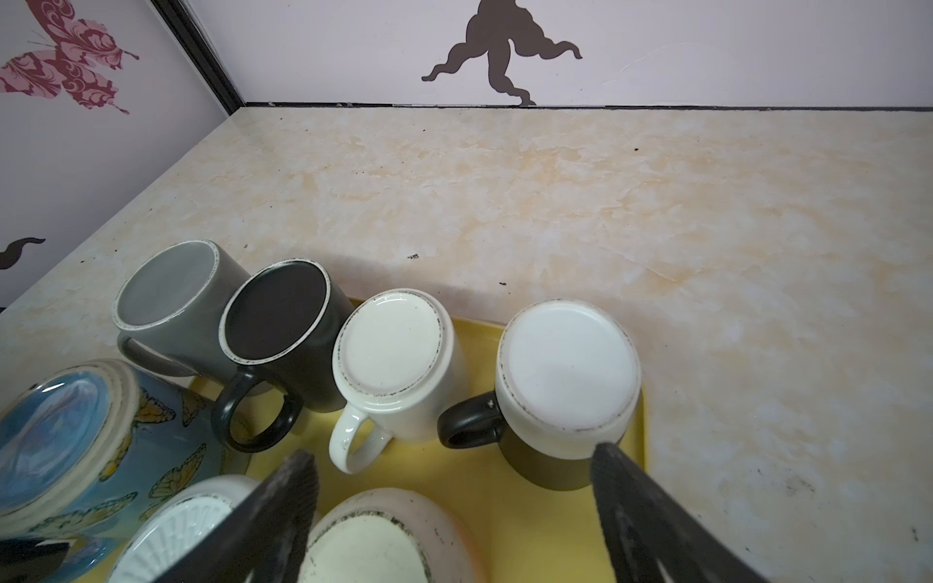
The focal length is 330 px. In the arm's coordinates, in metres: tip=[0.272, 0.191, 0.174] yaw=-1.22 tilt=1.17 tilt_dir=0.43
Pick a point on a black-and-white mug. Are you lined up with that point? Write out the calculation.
Black-and-white mug: at (561, 402)
Spot straight below the gripper: (495, 522)
Error right in the picture: about 0.043 m
Error up in the picture: about 0.033 m
Picture right, in the arm's axes = (cos(yaw), sin(yaw)) = (cos(-1.22), sin(-1.22)) = (0.344, -0.939)
Picture up, in the arm's axes = (-sin(yaw), cos(yaw)) = (0.939, 0.344)
Move = error right * picture right + error up * picture up = 0.043 * (0.344, -0.939) + 0.033 * (0.939, 0.344) = (0.046, -0.029) m
New position = tip + move = (0.272, 0.191) + (0.046, -0.029) = (0.318, 0.162) m
Distance to move = sqrt(0.046^2 + (-0.029)^2) = 0.054 m
Lined up (within 0.02 m)? 0.054 >= 0.02, so no
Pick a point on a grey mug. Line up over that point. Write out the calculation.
Grey mug: at (173, 298)
Spot straight below the gripper: (495, 522)
Error right in the picture: about -0.204 m
Error up in the picture: about 0.116 m
Picture right, in the arm's axes = (cos(yaw), sin(yaw)) = (cos(-1.22), sin(-1.22)) = (0.344, -0.939)
Picture up, in the arm's axes = (-sin(yaw), cos(yaw)) = (0.939, 0.344)
Move = error right * picture right + error up * picture up = -0.204 * (0.344, -0.939) + 0.116 * (0.939, 0.344) = (0.039, 0.231) m
New position = tip + move = (0.272, 0.191) + (0.039, 0.231) = (0.311, 0.422) m
Distance to move = sqrt(0.039^2 + 0.231^2) = 0.234 m
Lined up to begin with (within 0.02 m)? 0.234 >= 0.02, so no
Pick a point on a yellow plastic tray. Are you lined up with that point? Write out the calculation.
Yellow plastic tray: at (536, 531)
Spot straight below the gripper: (495, 522)
Error right in the picture: about 0.026 m
Error up in the picture: about -0.005 m
Picture right, in the arm's axes = (cos(yaw), sin(yaw)) = (cos(-1.22), sin(-1.22)) = (0.344, -0.939)
Picture up, in the arm's axes = (-sin(yaw), cos(yaw)) = (0.939, 0.344)
Move = error right * picture right + error up * picture up = 0.026 * (0.344, -0.939) + (-0.005) * (0.939, 0.344) = (0.004, -0.026) m
New position = tip + move = (0.272, 0.191) + (0.004, -0.026) = (0.276, 0.165) m
Distance to move = sqrt(0.004^2 + (-0.026)^2) = 0.026 m
Lined up (within 0.02 m)? 0.026 >= 0.02, so no
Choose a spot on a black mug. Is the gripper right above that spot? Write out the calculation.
Black mug: at (286, 312)
Spot straight below the gripper: (495, 522)
Error right in the picture: about -0.123 m
Error up in the picture: about 0.104 m
Picture right, in the arm's axes = (cos(yaw), sin(yaw)) = (cos(-1.22), sin(-1.22)) = (0.344, -0.939)
Picture up, in the arm's axes = (-sin(yaw), cos(yaw)) = (0.939, 0.344)
Move = error right * picture right + error up * picture up = -0.123 * (0.344, -0.939) + 0.104 * (0.939, 0.344) = (0.055, 0.151) m
New position = tip + move = (0.272, 0.191) + (0.055, 0.151) = (0.327, 0.342) m
Distance to move = sqrt(0.055^2 + 0.151^2) = 0.161 m
Lined up (within 0.02 m)? 0.161 >= 0.02, so no
